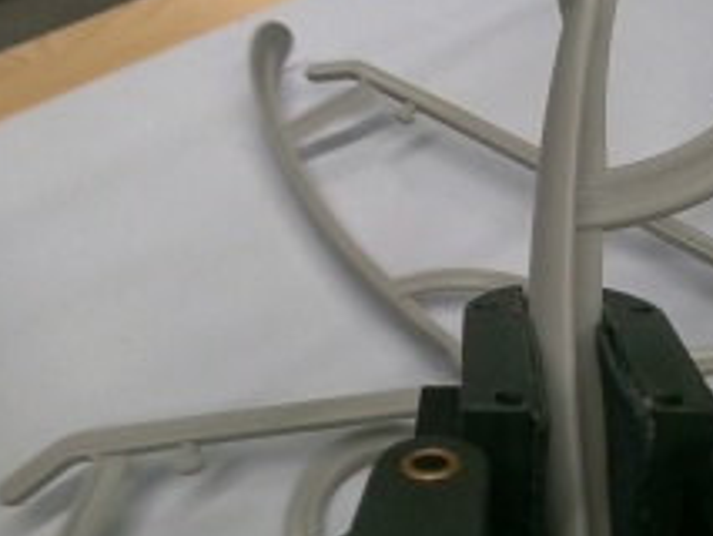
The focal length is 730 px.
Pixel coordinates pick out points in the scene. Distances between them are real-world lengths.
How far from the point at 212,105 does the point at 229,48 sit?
0.048 m

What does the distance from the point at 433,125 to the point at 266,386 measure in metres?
0.154

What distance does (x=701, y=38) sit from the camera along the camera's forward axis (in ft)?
1.215

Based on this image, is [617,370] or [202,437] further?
[202,437]

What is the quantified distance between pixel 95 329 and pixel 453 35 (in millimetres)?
235

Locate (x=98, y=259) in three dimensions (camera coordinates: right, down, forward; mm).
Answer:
(-105, -3, 328)

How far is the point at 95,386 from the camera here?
0.286 metres

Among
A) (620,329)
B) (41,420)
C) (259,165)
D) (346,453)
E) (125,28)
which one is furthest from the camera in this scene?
(125,28)

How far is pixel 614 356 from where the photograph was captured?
0.086 meters

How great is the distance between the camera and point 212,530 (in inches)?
9.56

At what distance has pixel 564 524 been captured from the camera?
80mm

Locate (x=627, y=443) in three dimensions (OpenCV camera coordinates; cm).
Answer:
(3.0, 1.9, 7.5)

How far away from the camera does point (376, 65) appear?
1.274 ft

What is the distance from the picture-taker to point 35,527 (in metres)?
0.254

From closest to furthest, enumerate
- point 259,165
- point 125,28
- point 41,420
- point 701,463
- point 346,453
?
point 701,463 < point 346,453 < point 41,420 < point 259,165 < point 125,28

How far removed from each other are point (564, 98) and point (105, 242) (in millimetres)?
259

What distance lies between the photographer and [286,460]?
0.254 m

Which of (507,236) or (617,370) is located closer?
(617,370)

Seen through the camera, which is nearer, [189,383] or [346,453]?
[346,453]

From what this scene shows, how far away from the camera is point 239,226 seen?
0.328 metres

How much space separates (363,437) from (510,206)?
123 mm

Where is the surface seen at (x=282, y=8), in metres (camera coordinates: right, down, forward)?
(-0.039, -0.147, 0.433)

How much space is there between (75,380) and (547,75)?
25.7 cm
